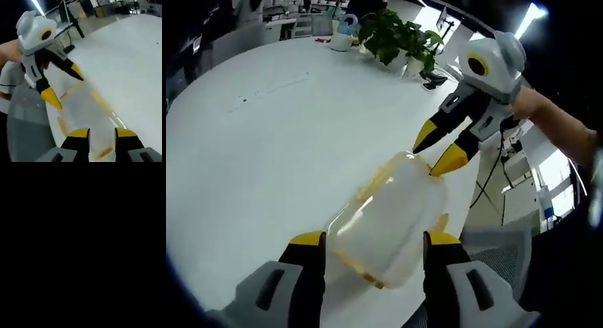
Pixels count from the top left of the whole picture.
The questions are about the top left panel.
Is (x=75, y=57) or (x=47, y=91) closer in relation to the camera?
(x=47, y=91)

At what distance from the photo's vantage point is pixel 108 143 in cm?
16.7

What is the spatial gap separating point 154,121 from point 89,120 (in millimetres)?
181

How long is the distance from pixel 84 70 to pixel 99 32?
1.366 feet

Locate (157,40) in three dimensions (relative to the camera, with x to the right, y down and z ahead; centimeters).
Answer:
(35.7, -21.8, 27.0)

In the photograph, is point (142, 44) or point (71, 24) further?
point (71, 24)

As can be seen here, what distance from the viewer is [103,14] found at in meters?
3.445

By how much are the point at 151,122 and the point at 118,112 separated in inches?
3.71

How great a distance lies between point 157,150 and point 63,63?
31.8cm

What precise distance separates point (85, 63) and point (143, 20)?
672 mm

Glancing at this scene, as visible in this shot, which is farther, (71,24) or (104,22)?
(104,22)

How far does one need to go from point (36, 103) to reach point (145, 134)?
45.0cm

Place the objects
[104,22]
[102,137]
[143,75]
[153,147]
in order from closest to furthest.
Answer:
[153,147] → [102,137] → [143,75] → [104,22]

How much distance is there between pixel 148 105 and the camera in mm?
165

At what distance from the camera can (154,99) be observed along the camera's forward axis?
0.536 ft

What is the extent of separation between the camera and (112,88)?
0.836 feet

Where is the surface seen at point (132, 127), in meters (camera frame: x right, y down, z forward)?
(0.119, 0.112, 0.160)

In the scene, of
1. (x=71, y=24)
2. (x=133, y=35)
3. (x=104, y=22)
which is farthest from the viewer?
(x=104, y=22)

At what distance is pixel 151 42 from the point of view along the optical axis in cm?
28.3

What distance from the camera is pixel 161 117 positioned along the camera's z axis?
0.418ft

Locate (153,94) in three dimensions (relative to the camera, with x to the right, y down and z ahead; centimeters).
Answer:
(19.3, 3.4, 17.2)

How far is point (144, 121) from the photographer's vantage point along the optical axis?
15.0 centimetres

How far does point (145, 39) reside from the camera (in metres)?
0.312
